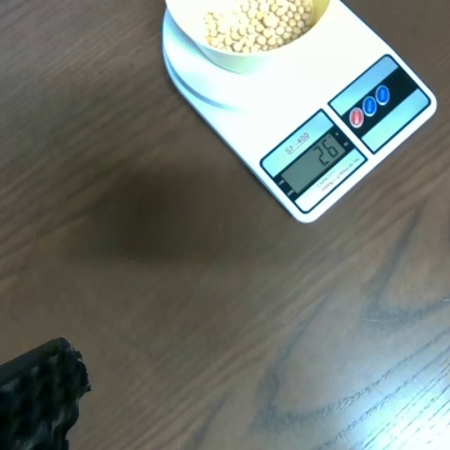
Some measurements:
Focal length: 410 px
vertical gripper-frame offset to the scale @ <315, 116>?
Up: 0.8 centimetres.
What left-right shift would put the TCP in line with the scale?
Right: 3.0 centimetres.
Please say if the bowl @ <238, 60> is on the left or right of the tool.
Left.
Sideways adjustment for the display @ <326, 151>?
Right: 3.8 centimetres.
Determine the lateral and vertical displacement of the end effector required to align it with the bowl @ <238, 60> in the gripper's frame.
Left: 2.7 centimetres, then up: 5.1 centimetres.
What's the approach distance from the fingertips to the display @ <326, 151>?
Approximately 24.1 centimetres.
